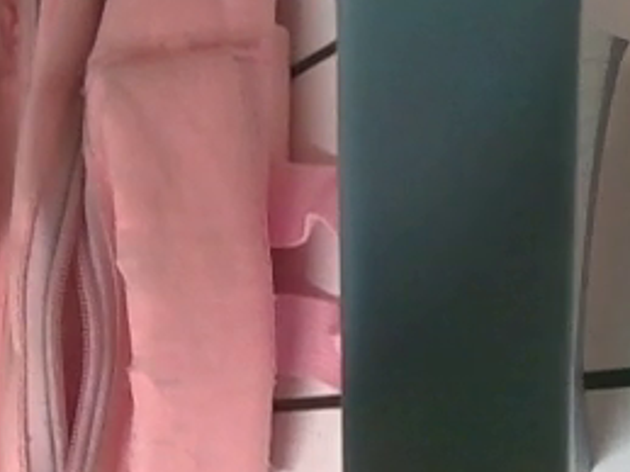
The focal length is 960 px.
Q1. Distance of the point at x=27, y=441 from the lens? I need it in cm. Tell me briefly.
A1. The depth of the point at x=27, y=441 is 29.3 centimetres.

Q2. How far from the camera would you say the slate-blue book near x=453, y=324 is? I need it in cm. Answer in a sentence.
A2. The scene depth at the slate-blue book near x=453, y=324 is 5.3 centimetres.

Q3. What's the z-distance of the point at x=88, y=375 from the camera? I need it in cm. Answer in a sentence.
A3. Relative to the camera, the point at x=88, y=375 sits at a depth of 27.4 centimetres.

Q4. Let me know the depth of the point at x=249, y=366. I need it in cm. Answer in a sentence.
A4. In camera coordinates, the point at x=249, y=366 has a depth of 26.6 centimetres.

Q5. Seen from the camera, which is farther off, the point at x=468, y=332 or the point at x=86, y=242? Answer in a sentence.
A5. Seen from the camera, of the point at x=468, y=332 and the point at x=86, y=242 the further one is the point at x=86, y=242.

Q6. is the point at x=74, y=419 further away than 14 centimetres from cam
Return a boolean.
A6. true

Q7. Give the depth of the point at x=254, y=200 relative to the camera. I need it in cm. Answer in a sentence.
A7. The image puts the point at x=254, y=200 at a depth of 26.4 centimetres.

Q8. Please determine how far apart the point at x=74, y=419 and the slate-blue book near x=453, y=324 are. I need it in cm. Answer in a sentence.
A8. The distance separating the point at x=74, y=419 and the slate-blue book near x=453, y=324 is roughly 25.0 centimetres.

